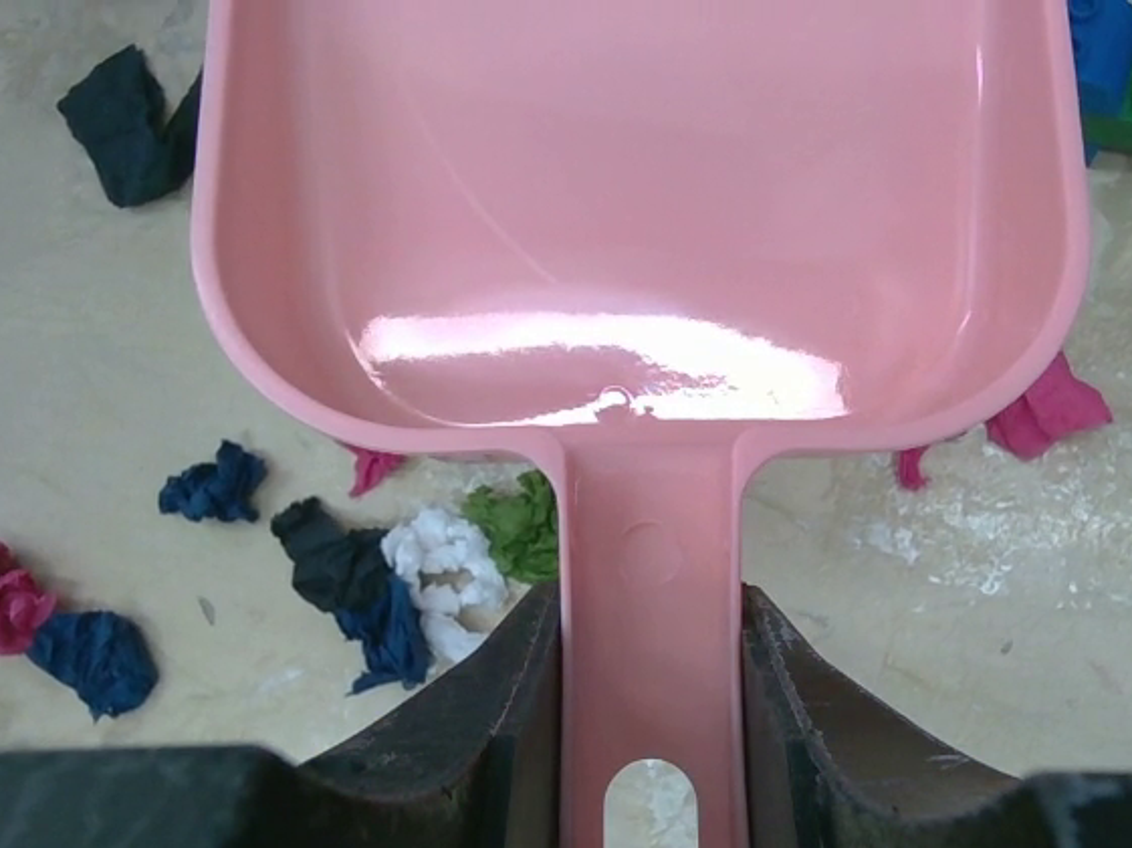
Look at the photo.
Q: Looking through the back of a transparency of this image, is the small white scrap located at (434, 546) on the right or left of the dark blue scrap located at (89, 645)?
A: left
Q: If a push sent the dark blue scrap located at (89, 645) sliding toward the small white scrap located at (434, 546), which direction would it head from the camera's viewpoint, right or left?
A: right
